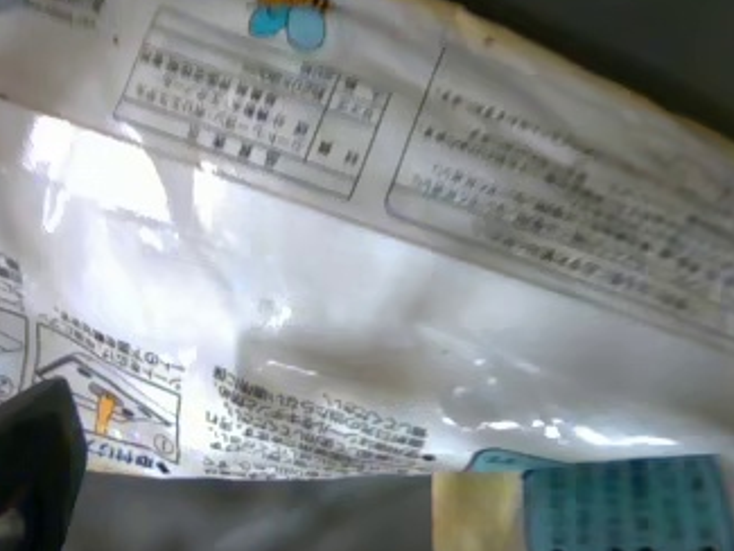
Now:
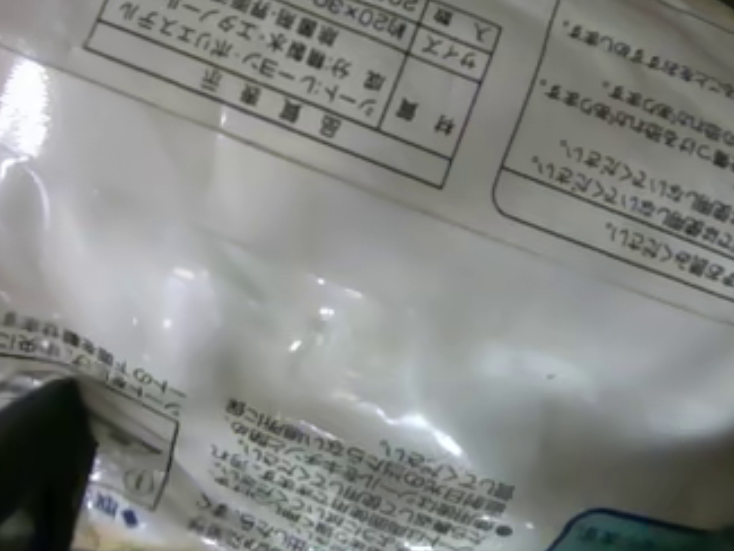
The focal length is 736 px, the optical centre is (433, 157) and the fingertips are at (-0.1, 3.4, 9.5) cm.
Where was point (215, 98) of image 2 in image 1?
[196, 144]
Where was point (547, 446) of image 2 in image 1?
[447, 397]
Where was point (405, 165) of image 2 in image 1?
[324, 184]
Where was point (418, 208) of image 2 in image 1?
[334, 213]
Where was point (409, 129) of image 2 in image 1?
[327, 160]
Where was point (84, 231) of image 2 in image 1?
[114, 240]
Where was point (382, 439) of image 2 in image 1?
[324, 392]
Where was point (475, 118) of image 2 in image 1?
[373, 151]
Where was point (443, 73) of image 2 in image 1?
[350, 122]
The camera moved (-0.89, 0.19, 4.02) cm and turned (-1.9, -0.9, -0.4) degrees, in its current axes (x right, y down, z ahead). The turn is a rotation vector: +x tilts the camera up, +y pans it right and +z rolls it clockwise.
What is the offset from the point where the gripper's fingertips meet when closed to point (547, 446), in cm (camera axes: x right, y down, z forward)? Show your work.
Match in image 1: (447, 397)
Lens distortion: small
Without the rotation = (447, 397) rotated by (1.9, 0.9, 0.4) degrees = (457, 370)
Parallax in x = 457 - 547 = -90 px
Pixels from centre = 457 - 433 = 24 px
Depth = (focal length * move right - pixels from centre * move ahead) / parallax = (736 * (-0.89) - 24 * 4.02) / (-90) = (-655.04 - 96.48) / (-90) = -751.52 / (-90) = 8.4 cm
Right of the camera = (x - centre x) * depth / focal length = (547 - 433) * 8.4 / 736 = 1.3 cm
Down from the camera = (y - centre y) * depth / focal length = (446 - 157) * 8.4 / 736 = 3.3 cm
Offset = (right, down, depth) - fingertips = (1.3, 3.3, 8.4) - (-0.1, 3.4, 9.5) = (1.4, -0.1, -1.1) cm
Would closing now pinch that exact spot? yes
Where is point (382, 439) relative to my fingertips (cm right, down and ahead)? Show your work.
Match in image 1: (324, 392)
Lens distortion: small
Without the rotation = (324, 392) rotated by (1.9, 0.9, 0.4) degrees = (335, 364)
Parallax in y = 364 - 439 = -75 px
Pixels from centre = 364 - 157 = 207 px
Depth = (focal length * move down - pixels from centre * move ahead) / parallax = (736 * 0.19 - 207 * 4.02) / (-75) = (139.84 - 832.14) / (-75) = -692.3 / (-75) = 9.2 cm
Right of the camera = (x - centre x) * depth / focal length = (382 - 433) * 9.2 / 736 = -0.6 cm
Down from the camera = (y - centre y) * depth / focal length = (439 - 157) * 9.2 / 736 = 3.5 cm
Offset = (right, down, depth) - fingertips = (-0.6, 3.5, 9.2) - (-0.1, 3.4, 9.5) = (-0.5, 0.1, -0.3) cm
Would closing now pinch that exact spot? yes
